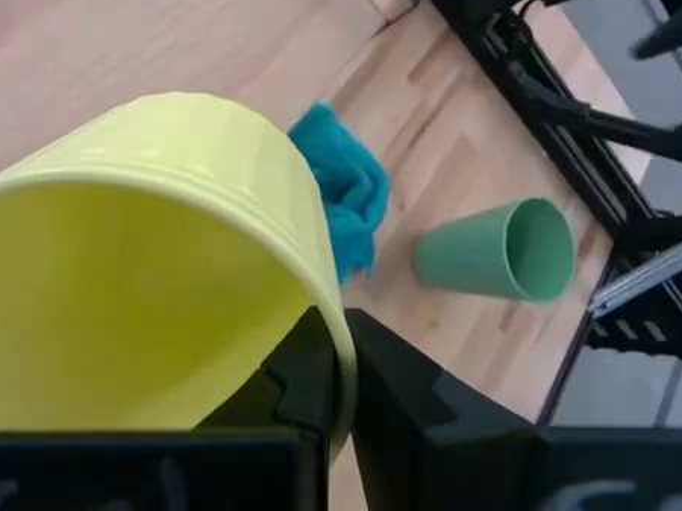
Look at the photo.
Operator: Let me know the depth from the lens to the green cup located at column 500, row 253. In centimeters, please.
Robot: 37.5
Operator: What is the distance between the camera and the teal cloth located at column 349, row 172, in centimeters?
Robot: 39.8
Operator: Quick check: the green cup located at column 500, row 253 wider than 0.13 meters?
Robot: No
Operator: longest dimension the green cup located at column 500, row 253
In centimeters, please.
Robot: 13.6
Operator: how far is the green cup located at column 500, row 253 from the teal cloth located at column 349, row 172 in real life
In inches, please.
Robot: 5.2
